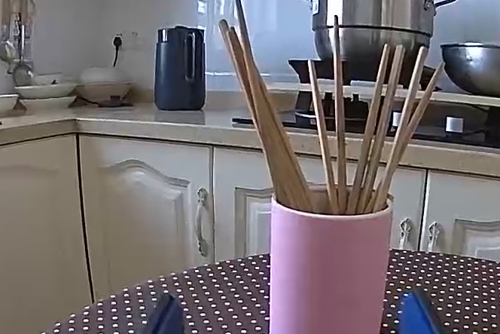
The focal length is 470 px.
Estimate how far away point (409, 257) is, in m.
0.496
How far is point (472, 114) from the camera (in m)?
0.904
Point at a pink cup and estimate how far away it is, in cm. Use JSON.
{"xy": [325, 261], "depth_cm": 28.1}
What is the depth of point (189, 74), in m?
1.214
